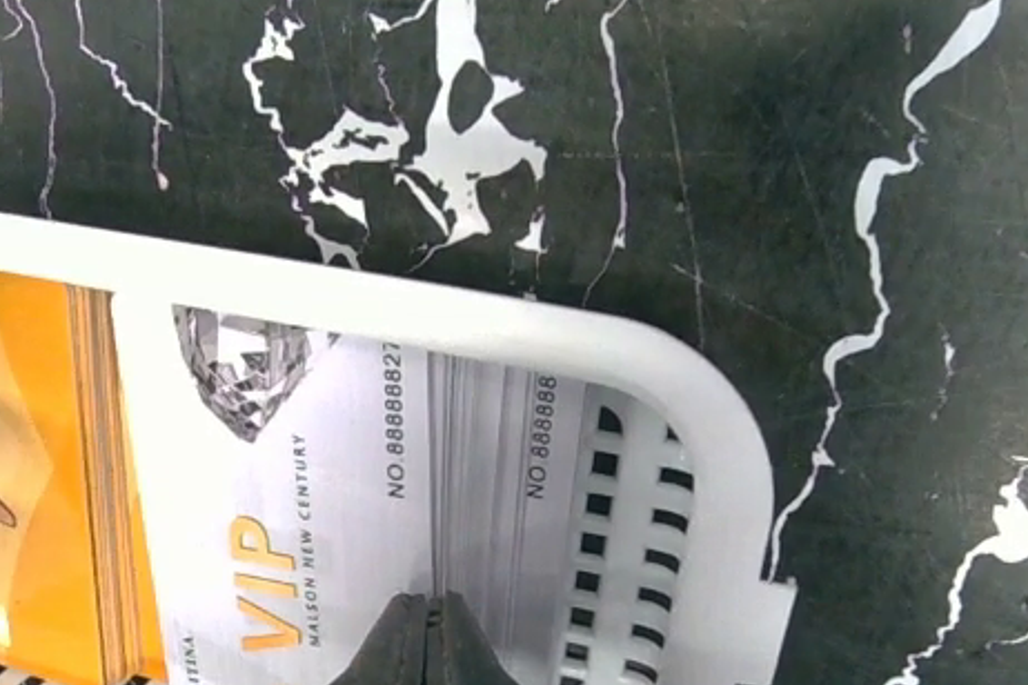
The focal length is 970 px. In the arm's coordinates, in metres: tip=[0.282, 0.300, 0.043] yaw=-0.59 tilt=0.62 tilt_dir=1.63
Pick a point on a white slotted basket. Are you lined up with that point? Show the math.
White slotted basket: at (681, 634)
Going straight down, the gripper lands at: (485, 540)
Error right in the image ~ 0.040 m
Error up in the image ~ 0.011 m, after correcting for the viewing angle (in raw pixels, the point is below the landing spot)
Image right, in the arm's axes = (cos(yaw), sin(yaw)) = (cos(-0.59), sin(-0.59)) = (0.831, -0.556)
Image up, in the arm's axes = (-sin(yaw), cos(yaw)) = (0.556, 0.831)
Move = error right * image right + error up * image up = 0.040 * (0.831, -0.556) + 0.011 * (0.556, 0.831) = (0.039, -0.013) m
New position = tip + move = (0.282, 0.300) + (0.039, -0.013) = (0.321, 0.287) m
Distance to move = sqrt(0.039**2 + (-0.013)**2) = 0.041 m
Lined up (within 0.02 m)? 0.041 >= 0.02, so no
